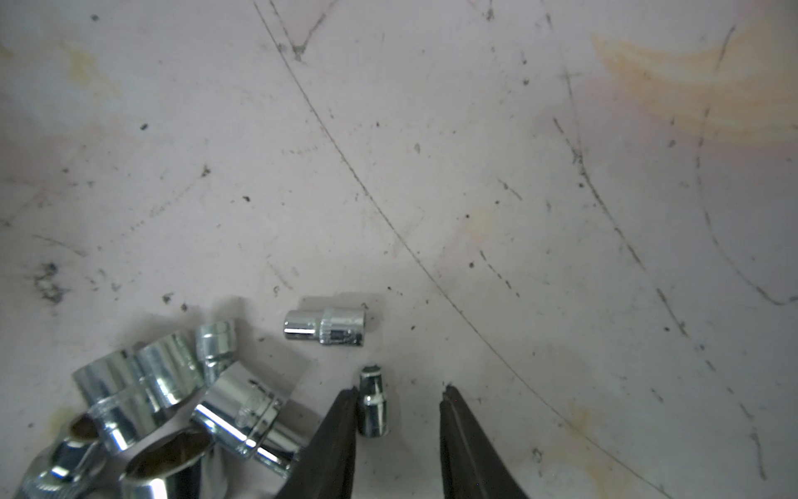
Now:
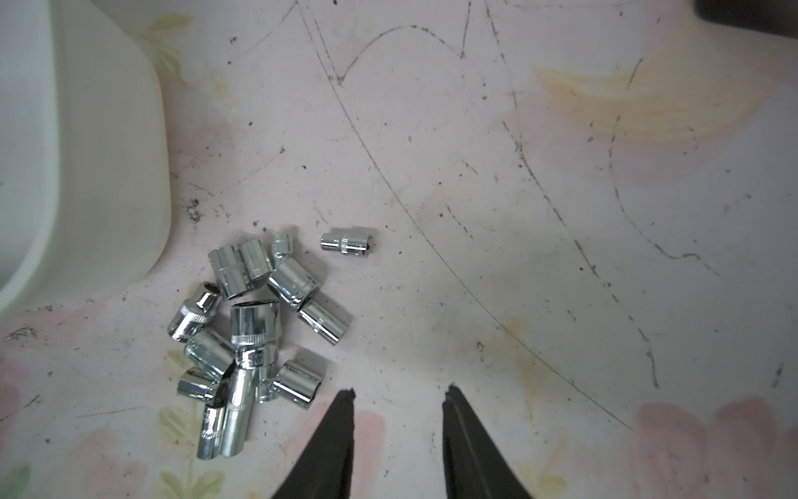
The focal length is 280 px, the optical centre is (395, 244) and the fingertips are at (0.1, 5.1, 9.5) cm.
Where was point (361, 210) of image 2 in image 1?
[348, 266]
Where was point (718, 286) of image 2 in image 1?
out of view
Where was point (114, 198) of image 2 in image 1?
out of view
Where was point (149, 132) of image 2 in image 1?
out of view
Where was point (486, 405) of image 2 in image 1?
out of view
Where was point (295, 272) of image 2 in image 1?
[243, 389]
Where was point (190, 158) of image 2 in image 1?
[34, 191]
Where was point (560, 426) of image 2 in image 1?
out of view
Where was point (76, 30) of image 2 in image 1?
out of view
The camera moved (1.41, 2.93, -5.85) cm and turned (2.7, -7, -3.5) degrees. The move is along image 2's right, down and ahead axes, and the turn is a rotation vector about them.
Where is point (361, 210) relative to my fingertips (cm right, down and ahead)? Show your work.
Same point in image 1: (348, 266)
Lens distortion: small
Without the rotation = (348, 266) rotated by (-2.7, 7, 3.5) degrees = (381, 277)
Parallax in y = 277 - 210 = 67 px
Pixels from centre = 277 - 244 = 33 px
Depth = (focal length * move down - pixels from centre * move ahead) / parallax = (280 * 2.93 - 33 * (-5.85)) / 67 = (820.4 - (-193.05)) / 67 = 1013.45 / 67 = 15.1 cm
Right of the camera = (x - centre x) * depth / focal length = (361 - 395) * 15.1 / 280 = -1.8 cm
Down from the camera = (y - centre y) * depth / focal length = (210 - 244) * 15.1 / 280 = -1.8 cm
From the fingertips = (right, down, depth) - fingertips = (-1.8, -1.8, 15.1) - (0.1, 5.1, 9.5) = (-1.9, -6.9, 5.6) cm
Would the fingertips close on that exact spot? no
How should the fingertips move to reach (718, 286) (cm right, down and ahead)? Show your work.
Same point in image 1: out of view, so can't triangulate
Depth ~ 14.5 cm
Right of the camera ~ 16.9 cm
Down from the camera ~ 2.0 cm
From the fingertips = (right, down, depth) - fingertips = (16.9, 2.0, 14.5) - (0.1, 5.1, 9.5) = (16.8, -3.1, 5.0) cm
Would the fingertips close on that exact spot? no
